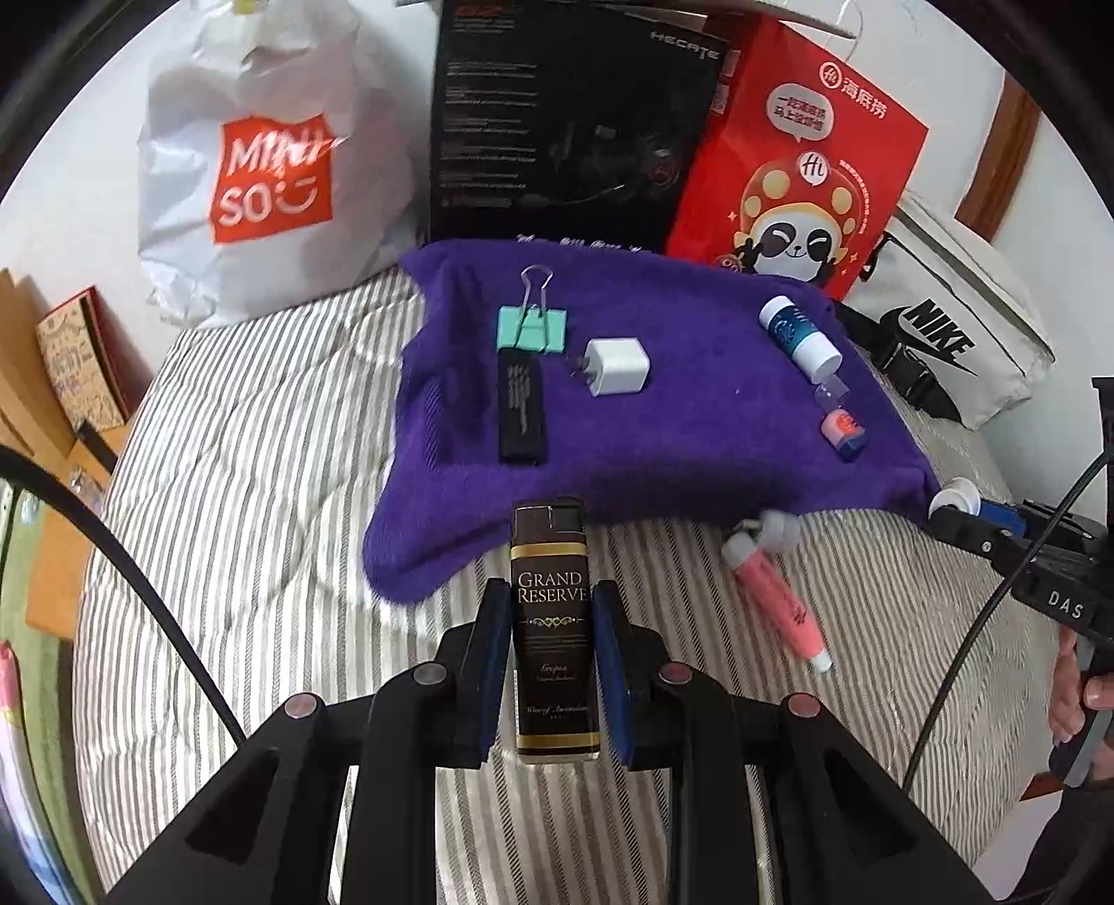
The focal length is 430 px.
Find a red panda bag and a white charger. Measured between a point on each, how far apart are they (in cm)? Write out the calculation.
Red panda bag: at (806, 158), depth ≈ 23.5 cm
White charger: at (617, 365), depth ≈ 22.7 cm
Difference in the image plane ≈ 28.1 cm
Depth difference = 23.5 − 22.7 = 0.8 cm
Straight-line distance = √(difference in the image plane² + depth difference²) = √(28.1² + 0.8²) = 28.1 cm
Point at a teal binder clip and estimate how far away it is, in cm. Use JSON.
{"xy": [531, 328], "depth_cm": 25.2}
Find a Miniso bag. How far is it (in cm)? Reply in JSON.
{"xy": [276, 177], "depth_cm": 16.1}
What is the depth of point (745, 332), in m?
0.314
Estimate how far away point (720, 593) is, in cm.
19.4
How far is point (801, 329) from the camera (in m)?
0.283
